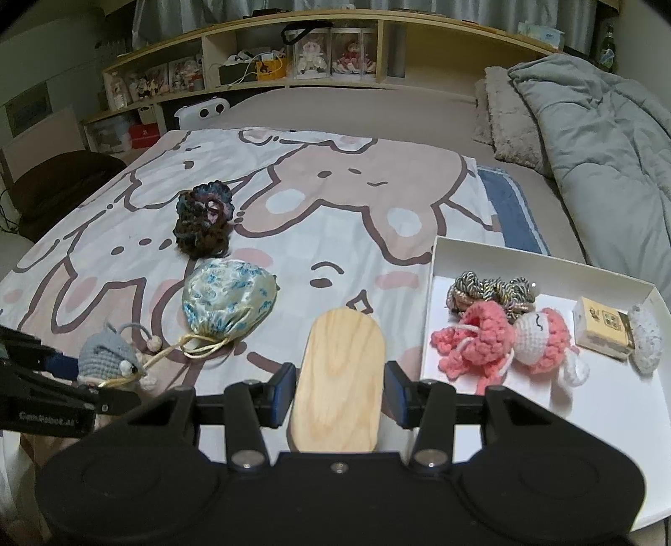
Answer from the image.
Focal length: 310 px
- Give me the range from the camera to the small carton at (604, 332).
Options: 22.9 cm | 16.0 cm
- 22.9 cm
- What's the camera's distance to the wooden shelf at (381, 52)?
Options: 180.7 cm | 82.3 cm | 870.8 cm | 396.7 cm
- 82.3 cm
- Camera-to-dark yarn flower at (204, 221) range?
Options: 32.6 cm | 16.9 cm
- 32.6 cm
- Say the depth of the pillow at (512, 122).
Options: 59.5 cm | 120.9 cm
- 59.5 cm
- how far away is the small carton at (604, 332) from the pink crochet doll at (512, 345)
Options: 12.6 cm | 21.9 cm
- 12.6 cm
